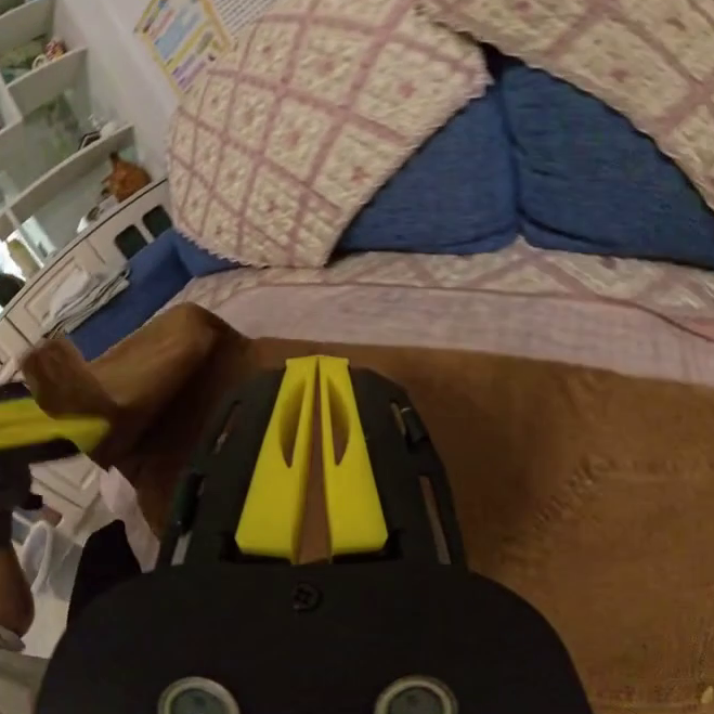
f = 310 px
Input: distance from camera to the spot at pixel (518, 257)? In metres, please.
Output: About 0.466 m.
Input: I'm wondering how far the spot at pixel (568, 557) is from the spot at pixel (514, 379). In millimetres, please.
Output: About 175 mm.
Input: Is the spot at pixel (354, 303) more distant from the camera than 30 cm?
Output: Yes.
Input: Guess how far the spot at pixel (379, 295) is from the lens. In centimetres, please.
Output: About 51.1 cm.
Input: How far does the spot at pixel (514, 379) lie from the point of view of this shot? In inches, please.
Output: About 11.6 in.
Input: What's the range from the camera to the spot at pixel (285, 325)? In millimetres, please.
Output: About 546 mm.
